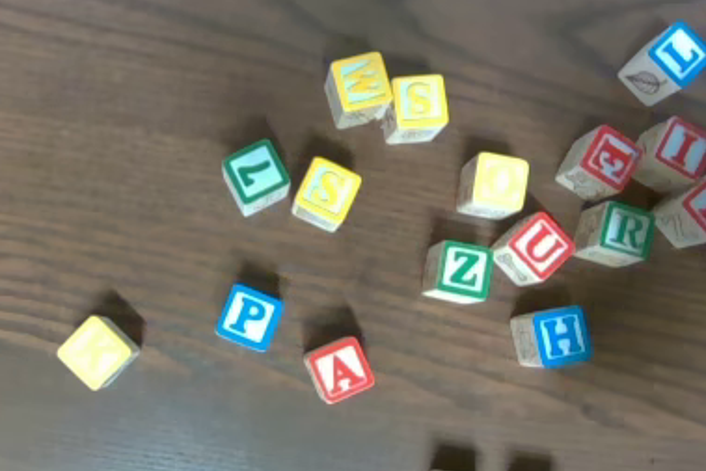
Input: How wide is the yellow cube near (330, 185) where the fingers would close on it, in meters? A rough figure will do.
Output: 0.03
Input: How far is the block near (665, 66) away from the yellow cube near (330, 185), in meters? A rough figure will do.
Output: 0.21
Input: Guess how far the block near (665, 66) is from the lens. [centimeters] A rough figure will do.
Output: 35
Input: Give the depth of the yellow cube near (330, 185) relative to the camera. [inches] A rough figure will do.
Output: 13
